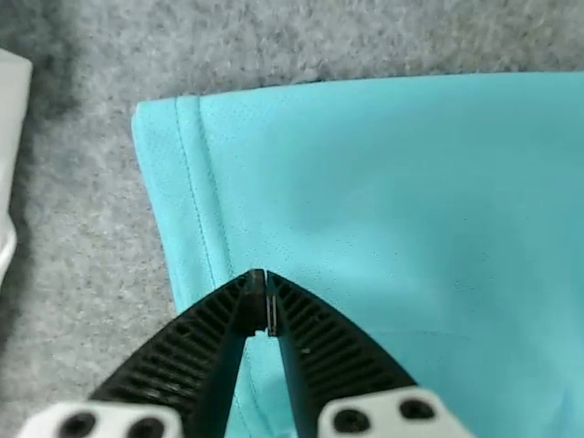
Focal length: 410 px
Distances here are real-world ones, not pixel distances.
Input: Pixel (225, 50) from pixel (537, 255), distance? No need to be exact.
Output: ~127 mm
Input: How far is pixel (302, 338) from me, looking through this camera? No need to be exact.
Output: ~98 mm
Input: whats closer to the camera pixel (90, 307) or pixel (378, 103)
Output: pixel (378, 103)
